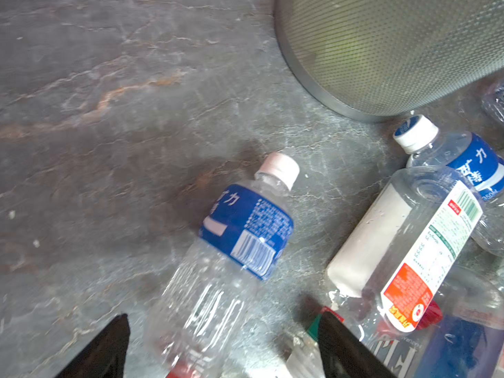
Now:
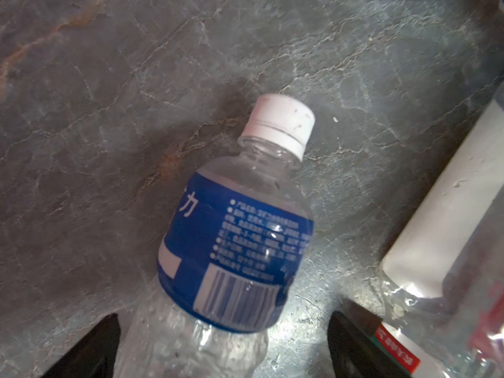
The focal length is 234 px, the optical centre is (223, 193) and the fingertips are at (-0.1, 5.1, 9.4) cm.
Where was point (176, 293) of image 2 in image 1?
[220, 245]
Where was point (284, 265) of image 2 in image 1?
[279, 240]
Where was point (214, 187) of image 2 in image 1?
[249, 191]
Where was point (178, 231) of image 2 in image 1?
[223, 212]
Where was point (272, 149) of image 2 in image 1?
[274, 182]
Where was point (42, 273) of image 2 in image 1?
[99, 236]
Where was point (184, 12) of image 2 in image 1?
[227, 94]
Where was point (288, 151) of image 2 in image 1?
[284, 184]
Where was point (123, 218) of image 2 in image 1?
[166, 208]
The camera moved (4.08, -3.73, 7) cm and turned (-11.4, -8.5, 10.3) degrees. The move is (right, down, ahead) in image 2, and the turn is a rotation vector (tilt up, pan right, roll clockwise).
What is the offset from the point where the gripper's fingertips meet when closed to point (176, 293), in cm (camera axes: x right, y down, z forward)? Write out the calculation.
In image 1: (220, 245)
Lens distortion: small
Corrected for the turn = (220, 245) rotated by (11.4, 8.5, -10.3) degrees = (260, 195)
Parallax in y = 195 - 293 = -98 px
Pixels from centre = 195 - 193 = 2 px
Depth = (focal length * move down - pixels from centre * move ahead) / parallax = (234 * (-3.73) - 2 * 7) / (-98) = (-872.82 - 14) / (-98) = -886.82 / (-98) = 9.0 cm
Right of the camera ≈ -1.8 cm
Down from the camera ≈ 3.6 cm
From the fingertips = (right, down, depth) - fingertips = (-1.8, 3.6, 9.0) - (-0.1, 5.1, 9.4) = (-1.7, -1.5, -0.4) cm
Would closing now pinch that exact spot? maybe
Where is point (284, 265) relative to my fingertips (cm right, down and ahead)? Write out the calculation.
In image 1: (279, 240)
Lens distortion: small
Corrected for the turn = (279, 240) rotated by (11.4, 8.5, -10.3) degrees = (320, 180)
Parallax in y = 180 - 265 = -85 px
Pixels from centre = 180 - 193 = -13 px
Depth = (focal length * move down - pixels from centre * move ahead) / parallax = (234 * (-3.73) - (-13) * 7) / (-85) = (-872.82 - (-91)) / (-85) = -781.82 / (-85) = 9.2 cm
Right of the camera = (x - centre x) * depth / focal length = (284 - 223) * 9.2 / 234 = 2.4 cm
Down from the camera = (y - centre y) * depth / focal length = (265 - 193) * 9.2 / 234 = 2.8 cm
From the fingertips = (right, down, depth) - fingertips = (2.4, 2.8, 9.2) - (-0.1, 5.1, 9.4) = (2.5, -2.3, -0.2) cm
Would closing now pinch that exact spot? no
